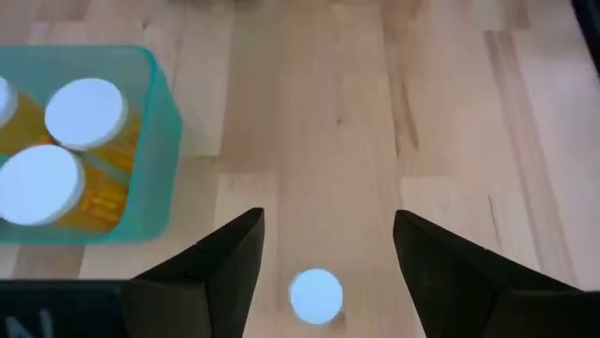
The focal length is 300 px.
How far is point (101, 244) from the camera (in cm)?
22.1
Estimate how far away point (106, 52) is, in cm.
19.6
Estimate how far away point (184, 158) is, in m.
0.244
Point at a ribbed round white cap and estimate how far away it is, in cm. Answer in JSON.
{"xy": [315, 286], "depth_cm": 15.4}
